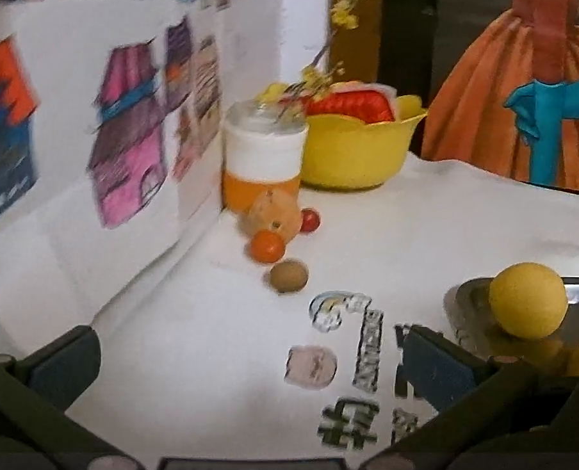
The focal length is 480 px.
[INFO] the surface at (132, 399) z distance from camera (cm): 25.6
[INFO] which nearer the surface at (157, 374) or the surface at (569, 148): surface at (157, 374)
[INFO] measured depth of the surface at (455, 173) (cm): 65.8
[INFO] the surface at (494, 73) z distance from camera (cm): 83.5
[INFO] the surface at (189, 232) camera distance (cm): 42.3
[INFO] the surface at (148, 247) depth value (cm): 32.2
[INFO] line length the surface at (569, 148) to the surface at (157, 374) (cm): 93.3
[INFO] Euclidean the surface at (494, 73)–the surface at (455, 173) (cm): 33.1
